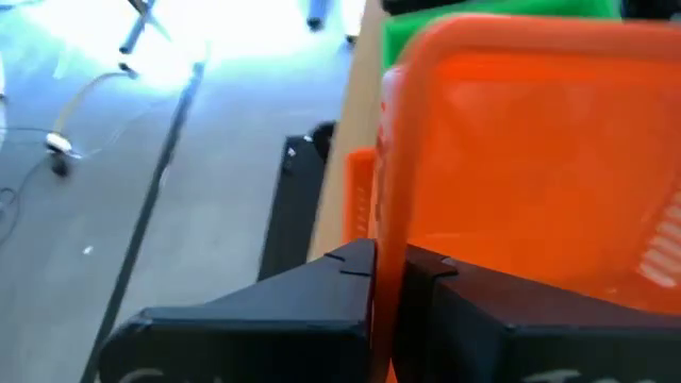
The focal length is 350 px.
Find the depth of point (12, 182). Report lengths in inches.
66.4 in, roughly.

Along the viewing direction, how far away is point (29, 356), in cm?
Roughly 125.5 cm.

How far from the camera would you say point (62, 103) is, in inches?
73.1 in from the camera.

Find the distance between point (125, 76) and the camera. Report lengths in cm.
About 184.1 cm from the camera.

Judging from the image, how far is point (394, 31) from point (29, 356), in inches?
Close to 67.2 in.

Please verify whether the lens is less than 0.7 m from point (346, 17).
no

